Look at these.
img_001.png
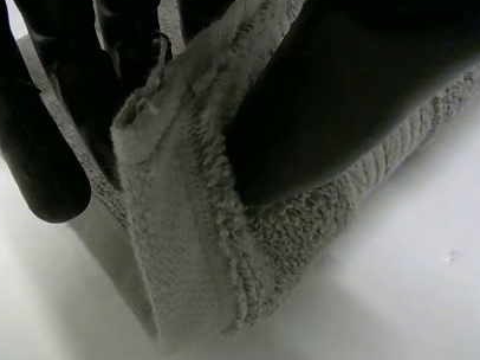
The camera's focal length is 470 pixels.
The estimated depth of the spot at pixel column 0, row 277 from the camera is 22.2 cm.
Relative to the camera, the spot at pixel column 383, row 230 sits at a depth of 18.1 cm.
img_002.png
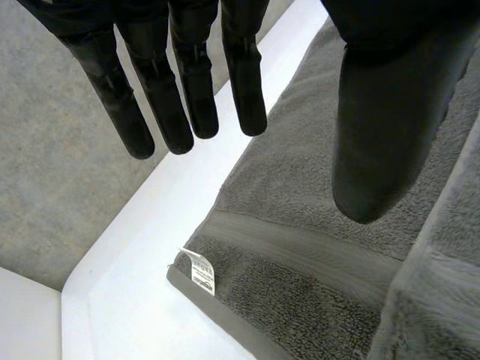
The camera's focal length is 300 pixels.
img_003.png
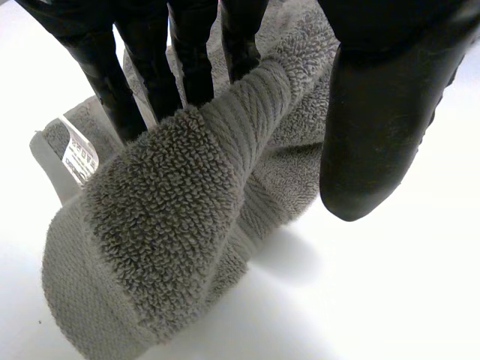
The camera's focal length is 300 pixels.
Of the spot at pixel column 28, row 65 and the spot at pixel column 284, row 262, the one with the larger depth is the spot at pixel column 28, row 65.
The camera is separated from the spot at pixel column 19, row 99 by 33.4 cm.
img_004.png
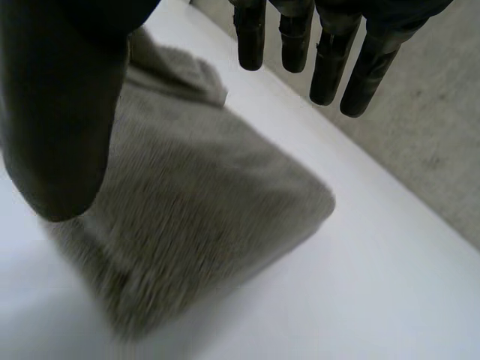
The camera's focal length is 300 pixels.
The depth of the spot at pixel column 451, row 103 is 54.2 cm.
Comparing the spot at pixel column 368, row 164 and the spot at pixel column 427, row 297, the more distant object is the spot at pixel column 368, row 164.
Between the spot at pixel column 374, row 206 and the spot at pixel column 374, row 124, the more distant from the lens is the spot at pixel column 374, row 124.
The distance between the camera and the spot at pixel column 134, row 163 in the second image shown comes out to 64.9 cm.
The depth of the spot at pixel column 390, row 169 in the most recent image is 62.1 cm.
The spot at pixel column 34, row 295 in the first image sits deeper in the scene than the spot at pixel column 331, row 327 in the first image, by 4.5 cm.
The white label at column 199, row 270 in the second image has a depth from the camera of 32.4 cm.
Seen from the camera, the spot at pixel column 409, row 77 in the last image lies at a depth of 57.6 cm.
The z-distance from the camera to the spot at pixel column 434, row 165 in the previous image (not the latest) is 20.8 cm.
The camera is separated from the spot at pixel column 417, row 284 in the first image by 16.6 cm.
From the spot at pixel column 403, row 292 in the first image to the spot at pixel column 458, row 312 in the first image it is 1.8 cm.
